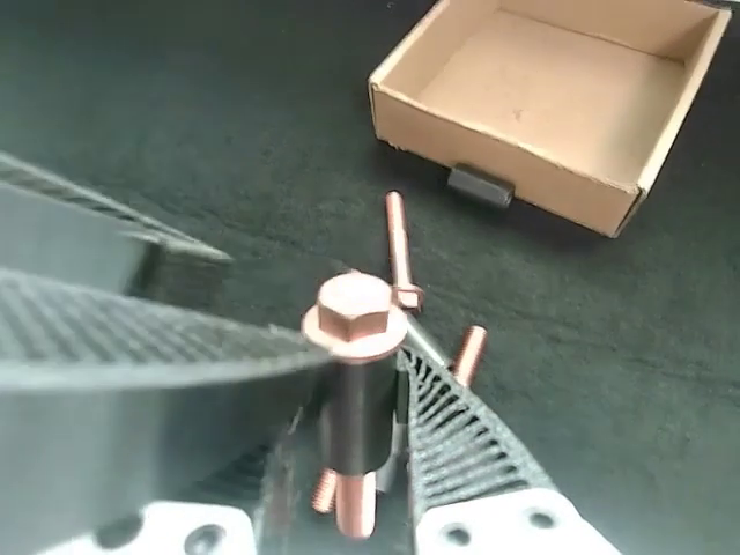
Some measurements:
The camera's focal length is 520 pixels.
Question: Tell me whether the copper bolt at <353, 318> is closer to the camera than the cardboard box at <496, 145>. (yes/no)
Answer: Yes

Question: Which one is less deep in the scene, the black sleeve at <350, 419> or pixel <581, 293>?
Answer: The black sleeve at <350, 419>

Question: Find the depth of pixel <453, 441>. Round it.
Answer: 0.10 metres

Question: I'm trying to figure out if pixel <379, 495> or pixel <386, 174> is closer to the camera. Which?
Answer: Pixel <379, 495>

Question: Is pixel <142, 74> or pixel <430, 52> the nearer one?
Answer: Pixel <430, 52>

